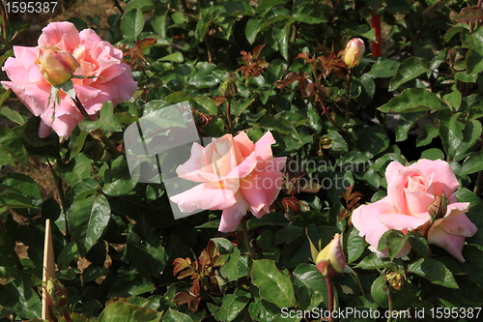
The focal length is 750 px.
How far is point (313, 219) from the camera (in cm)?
76.8
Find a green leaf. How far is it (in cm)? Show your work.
Location: (412, 102)
Edge pixels: (378, 107), (439, 99)
Size in the image = √((439 − 378)² + (107 − 99)²) = 62 px
Physical size ≈ 6.6 cm
Depth = focal length × physical size / size in the image = 750 × 6.6 / 62 = 79.8 cm
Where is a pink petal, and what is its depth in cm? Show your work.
Location: (205, 197)
Edge pixels: (171, 200), (234, 194)
Size in the image = √((234 − 171)² + (200 − 194)²) = 63 px
Physical size ≈ 5.2 cm
Depth = focal length × physical size / size in the image = 750 × 5.2 / 63 = 61.9 cm
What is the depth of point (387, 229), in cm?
62.8
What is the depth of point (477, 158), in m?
0.753
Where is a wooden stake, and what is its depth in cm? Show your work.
Location: (47, 270)
Edge pixels: (45, 319), (49, 219)
Size in the image = √((49 − 45)² + (319 − 219)²) = 100 px
Physical size ≈ 8.9 cm
Depth = focal length × physical size / size in the image = 750 × 8.9 / 100 = 66.8 cm
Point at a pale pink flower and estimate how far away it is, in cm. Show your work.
Location: (415, 208)
Edge pixels: (354, 211), (468, 206)
Size in the image = √((468 − 354)² + (211 − 206)²) = 114 px
Physical size ≈ 9.7 cm
Depth = focal length × physical size / size in the image = 750 × 9.7 / 114 = 63.8 cm
